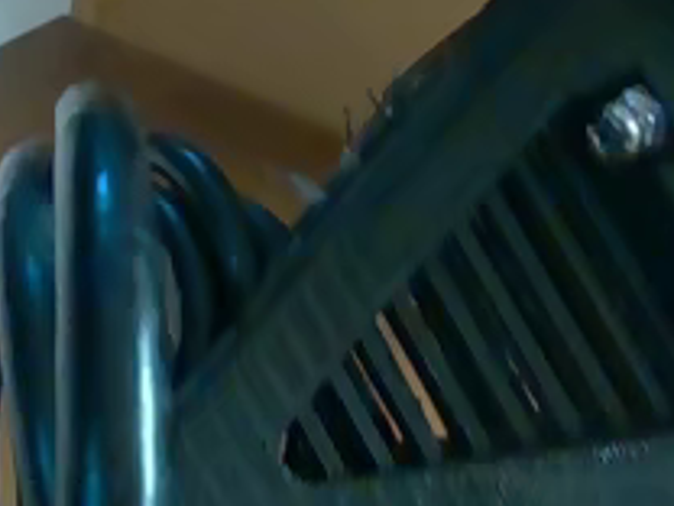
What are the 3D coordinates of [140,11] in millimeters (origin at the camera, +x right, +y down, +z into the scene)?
(-181, -223, 951)

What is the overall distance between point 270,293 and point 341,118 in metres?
0.823

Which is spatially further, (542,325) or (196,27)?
(196,27)

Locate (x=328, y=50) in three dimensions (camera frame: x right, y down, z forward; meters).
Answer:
(-0.009, -0.171, 0.895)

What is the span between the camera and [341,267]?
109 millimetres

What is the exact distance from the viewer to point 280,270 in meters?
0.109

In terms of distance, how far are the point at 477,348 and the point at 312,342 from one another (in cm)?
1.7

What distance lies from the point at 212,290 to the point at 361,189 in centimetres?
1.9

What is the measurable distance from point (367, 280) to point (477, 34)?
0.028 m

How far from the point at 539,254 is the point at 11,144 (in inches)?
27.88

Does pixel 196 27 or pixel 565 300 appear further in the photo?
pixel 196 27

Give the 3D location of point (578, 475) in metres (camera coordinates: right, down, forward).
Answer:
(0.023, 0.022, 0.112)

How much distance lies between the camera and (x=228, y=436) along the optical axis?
105mm

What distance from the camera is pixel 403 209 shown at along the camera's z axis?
110 millimetres

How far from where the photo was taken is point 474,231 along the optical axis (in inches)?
4.45

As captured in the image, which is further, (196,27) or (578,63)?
(196,27)

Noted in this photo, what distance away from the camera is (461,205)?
11.1 cm

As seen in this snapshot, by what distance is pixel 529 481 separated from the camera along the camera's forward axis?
0.111 meters

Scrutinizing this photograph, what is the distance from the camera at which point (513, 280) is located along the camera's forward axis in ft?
0.374

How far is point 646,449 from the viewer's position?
0.368 ft
